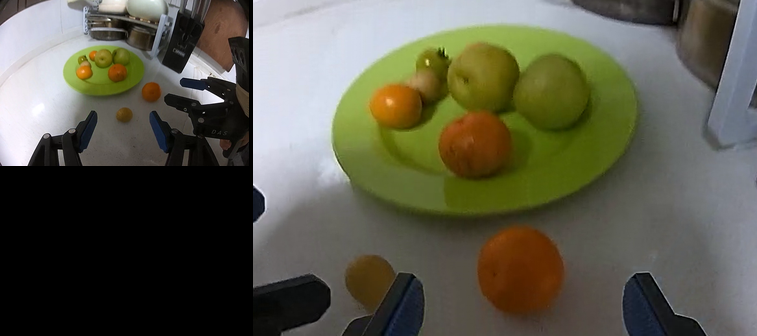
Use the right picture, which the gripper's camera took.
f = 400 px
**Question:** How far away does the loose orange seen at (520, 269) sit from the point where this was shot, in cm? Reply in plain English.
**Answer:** Along the camera's viewing axis, the loose orange seen at (520, 269) is 16.6 cm out.

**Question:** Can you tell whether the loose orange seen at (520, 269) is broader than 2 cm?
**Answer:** Yes.

